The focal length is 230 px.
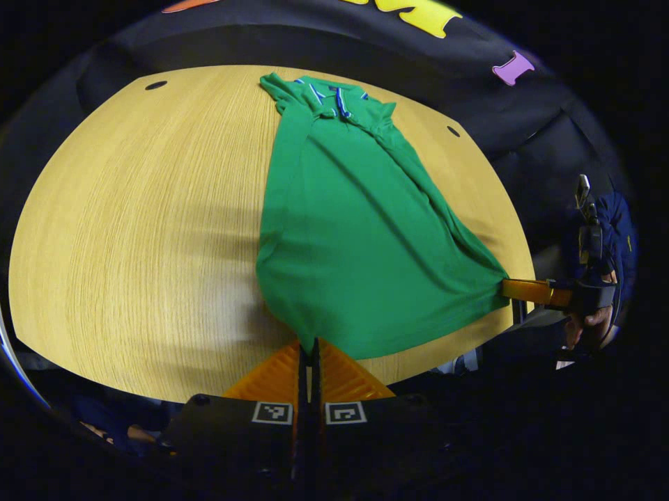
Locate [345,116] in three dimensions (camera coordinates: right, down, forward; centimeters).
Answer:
(2.9, -29.1, 35.5)

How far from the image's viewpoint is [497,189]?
1.668 feet

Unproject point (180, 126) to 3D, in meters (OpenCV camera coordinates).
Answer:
(-0.236, -0.229, 0.236)

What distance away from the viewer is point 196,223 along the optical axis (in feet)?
0.66

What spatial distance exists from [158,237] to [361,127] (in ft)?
1.26

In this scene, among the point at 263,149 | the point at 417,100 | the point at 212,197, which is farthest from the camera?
the point at 417,100

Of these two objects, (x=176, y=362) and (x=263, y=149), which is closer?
(x=176, y=362)

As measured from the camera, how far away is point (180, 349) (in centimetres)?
16.0

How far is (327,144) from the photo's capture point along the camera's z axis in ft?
1.02

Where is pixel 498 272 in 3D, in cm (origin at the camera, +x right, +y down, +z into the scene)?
(32.6, 4.6, 35.1)

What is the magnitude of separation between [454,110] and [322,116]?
55.9cm

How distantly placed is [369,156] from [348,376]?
34.6 cm

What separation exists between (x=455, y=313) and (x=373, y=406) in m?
0.29

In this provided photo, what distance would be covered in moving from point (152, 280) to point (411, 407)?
0.24 m

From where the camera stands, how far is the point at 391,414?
59 mm

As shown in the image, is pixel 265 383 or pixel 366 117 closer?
pixel 265 383

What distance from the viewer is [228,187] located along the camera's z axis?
0.755 feet

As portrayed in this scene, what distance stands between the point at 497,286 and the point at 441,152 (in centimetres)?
35.7

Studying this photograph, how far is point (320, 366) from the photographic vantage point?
109 millimetres

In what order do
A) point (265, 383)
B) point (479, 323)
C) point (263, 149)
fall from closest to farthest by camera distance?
1. point (265, 383)
2. point (263, 149)
3. point (479, 323)

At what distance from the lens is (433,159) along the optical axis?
406 mm

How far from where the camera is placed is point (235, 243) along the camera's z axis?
0.706ft

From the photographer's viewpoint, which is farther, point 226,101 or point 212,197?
point 226,101
